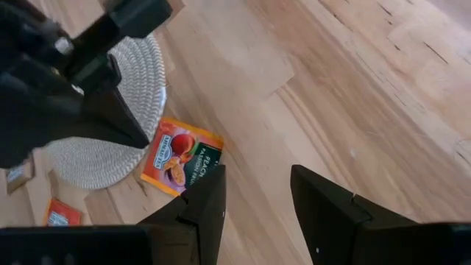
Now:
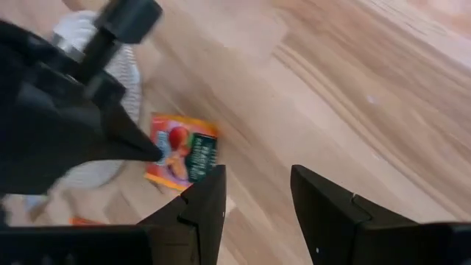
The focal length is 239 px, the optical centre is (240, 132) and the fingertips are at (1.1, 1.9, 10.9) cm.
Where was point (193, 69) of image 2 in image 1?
[201, 86]
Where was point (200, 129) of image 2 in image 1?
[207, 139]
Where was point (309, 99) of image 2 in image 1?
[299, 139]
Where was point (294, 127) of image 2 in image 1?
[280, 162]
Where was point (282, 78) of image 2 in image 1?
[280, 114]
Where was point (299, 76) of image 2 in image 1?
[295, 117]
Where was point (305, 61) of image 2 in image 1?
[303, 105]
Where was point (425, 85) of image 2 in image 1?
[400, 152]
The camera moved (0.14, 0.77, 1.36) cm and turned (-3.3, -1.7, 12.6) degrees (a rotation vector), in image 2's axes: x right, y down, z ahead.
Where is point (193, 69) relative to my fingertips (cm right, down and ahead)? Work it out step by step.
Match in image 1: (201, 86)
Lens distortion: small
Corrected for the turn = (201, 86) rotated by (3.3, 1.7, -12.6) degrees = (197, 81)
Shift in y = 81 - 69 = 12 px
Pixels from centre = 81 - 132 = -51 px
Depth = (focal length × move down - pixels from centre × move ahead) / shift = (239 × 0.77 - (-51) × 1.36) / 12 = (184.03 - (-69.36)) / 12 = 253.39 / 12 = 21.1 cm
Right of the camera = (x - centre x) × depth / focal length = (193 - 240) × 21.1 / 239 = -4.1 cm
Down from the camera = (y - centre y) × depth / focal length = (69 - 132) × 21.1 / 239 = -5.6 cm
From the fingertips = (right, down, depth) - fingertips = (-4.1, -5.6, 21.1) - (1.1, 1.9, 10.9) = (-5.2, -7.5, 10.2) cm
If I closed now, would that point be between the fingertips? no
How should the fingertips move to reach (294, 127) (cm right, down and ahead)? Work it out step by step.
Match in image 1: (280, 162)
Lens distortion: small
Corrected for the turn = (280, 162) rotated by (3.3, 1.7, -12.6) degrees = (291, 138)
Shift in y = 138 - 127 = 11 px
Pixels from centre = 138 - 132 = 6 px
Depth = (focal length × move down - pixels from centre × move ahead) / shift = (239 × 0.77 - 6 × 1.36) / 11 = (184.03 - 8.16) / 11 = 175.87 / 11 = 16.0 cm
Right of the camera = (x - centre x) × depth / focal length = (294 - 240) × 16.0 / 239 = 3.6 cm
Down from the camera = (y - centre y) × depth / focal length = (127 - 132) × 16.0 / 239 = -0.3 cm
From the fingertips = (right, down, depth) - fingertips = (3.6, -0.3, 16.0) - (1.1, 1.9, 10.9) = (2.5, -2.2, 5.1) cm
If I closed now, would that point be between the fingertips? no
